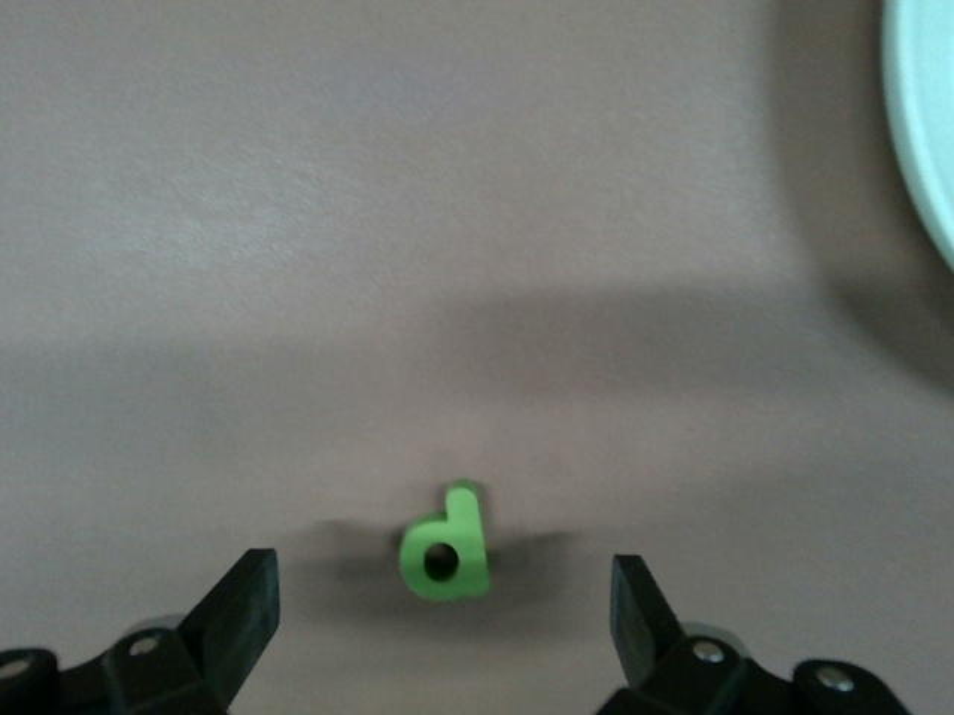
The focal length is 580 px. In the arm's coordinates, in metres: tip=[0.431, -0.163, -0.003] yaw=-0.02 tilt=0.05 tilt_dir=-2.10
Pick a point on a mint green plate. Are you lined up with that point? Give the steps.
Mint green plate: at (918, 26)
Spot straight below the gripper: (445, 582)
Offset right in the picture ≈ 0.110 m
Offset up in the picture ≈ 0.138 m
Picture right, in the arm's axes = (cos(yaw), sin(yaw)) = (cos(-0.02), sin(-0.02)) = (1.000, -0.020)
Picture up, in the arm's axes = (-sin(yaw), cos(yaw)) = (0.020, 1.000)
Move = offset right × picture right + offset up × picture up = 0.110 × (1.000, -0.020) + 0.138 × (0.020, 1.000) = (0.113, 0.136) m
Target = tip + move = (0.431, -0.163) + (0.113, 0.136) = (0.544, -0.027) m
Distance to move = √(0.113² + 0.136²) = 0.177 m
Lined up (within 0.02 m)? 0.177 ≥ 0.02, so no
